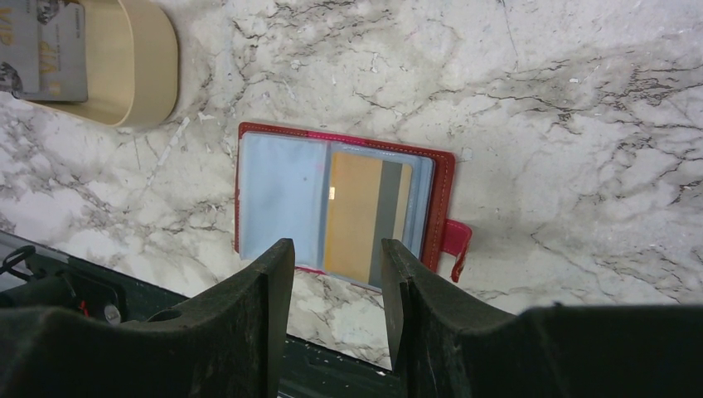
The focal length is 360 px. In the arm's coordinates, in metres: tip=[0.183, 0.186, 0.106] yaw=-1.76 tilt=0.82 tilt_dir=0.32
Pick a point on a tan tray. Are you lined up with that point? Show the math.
Tan tray: at (145, 46)
Going straight down, the gripper lands at: (402, 209)
Gap right in the picture: about -0.187 m
Gap up in the picture: about 0.109 m
Picture right, in the arm's axes = (cos(yaw), sin(yaw)) = (cos(-1.76), sin(-1.76)) = (-0.188, -0.982)
Picture up, in the arm's axes = (-sin(yaw), cos(yaw)) = (0.982, -0.188)
Move = gap right * picture right + gap up * picture up = -0.187 * (-0.188, -0.982) + 0.109 * (0.982, -0.188) = (0.142, 0.163) m
New position = tip + move = (0.183, 0.186) + (0.142, 0.163) = (0.325, 0.349) m
Distance to move = sqrt(0.142^2 + 0.163^2) = 0.216 m
Lined up (within 0.02 m)? 0.216 >= 0.02, so no
